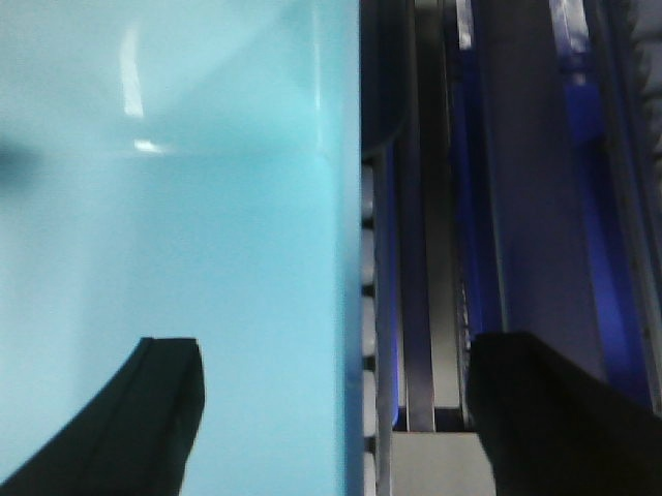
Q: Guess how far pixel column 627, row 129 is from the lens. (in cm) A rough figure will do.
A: 26
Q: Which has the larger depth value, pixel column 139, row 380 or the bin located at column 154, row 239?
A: bin located at column 154, row 239
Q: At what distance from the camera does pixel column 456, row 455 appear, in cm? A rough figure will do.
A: 22
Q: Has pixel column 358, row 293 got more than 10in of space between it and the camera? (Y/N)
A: N
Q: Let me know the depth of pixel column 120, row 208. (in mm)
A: 228
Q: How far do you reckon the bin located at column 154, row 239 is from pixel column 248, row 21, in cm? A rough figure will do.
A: 10
